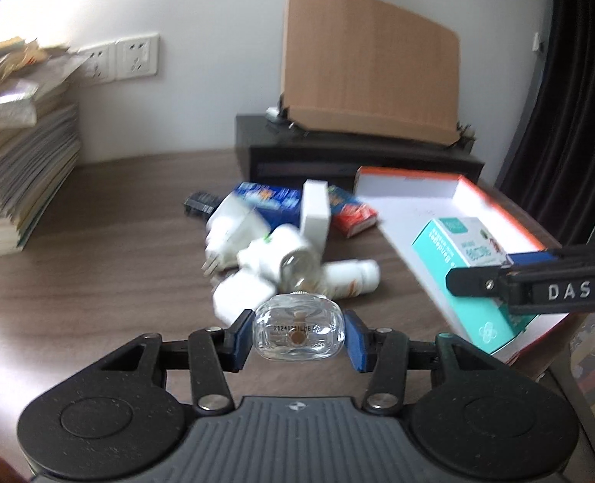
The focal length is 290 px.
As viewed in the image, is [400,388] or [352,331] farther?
[352,331]

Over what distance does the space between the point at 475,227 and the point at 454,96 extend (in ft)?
1.52

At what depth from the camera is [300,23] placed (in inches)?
14.08

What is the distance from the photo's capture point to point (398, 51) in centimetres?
41.7

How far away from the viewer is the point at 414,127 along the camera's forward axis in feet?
1.55

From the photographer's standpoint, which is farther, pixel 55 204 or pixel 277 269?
pixel 55 204

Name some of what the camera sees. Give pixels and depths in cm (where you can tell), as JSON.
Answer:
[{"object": "white box", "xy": [314, 216], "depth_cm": 27.4}, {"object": "small clear glass bottle", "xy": [298, 336]}, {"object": "red box", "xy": [352, 216], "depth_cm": 35.7}, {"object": "blue box", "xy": [268, 202], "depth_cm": 33.1}, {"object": "brown table", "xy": [108, 227], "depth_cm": 31.3}, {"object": "white pill bottle", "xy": [352, 282], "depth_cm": 25.2}]

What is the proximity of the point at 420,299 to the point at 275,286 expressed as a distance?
15.6 centimetres

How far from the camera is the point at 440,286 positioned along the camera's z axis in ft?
0.56

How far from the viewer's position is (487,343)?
0.447 ft

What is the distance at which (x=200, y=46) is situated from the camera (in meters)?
0.42

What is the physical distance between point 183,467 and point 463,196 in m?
0.55

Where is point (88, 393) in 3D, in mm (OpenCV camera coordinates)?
(-54, 38, 51)

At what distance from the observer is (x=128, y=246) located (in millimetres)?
291

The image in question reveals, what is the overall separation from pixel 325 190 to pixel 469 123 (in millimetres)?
675

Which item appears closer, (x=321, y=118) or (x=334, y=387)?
(x=334, y=387)

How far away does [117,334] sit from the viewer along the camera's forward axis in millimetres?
201

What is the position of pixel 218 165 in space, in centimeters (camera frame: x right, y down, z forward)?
(-14.0, -13.5, 48.2)
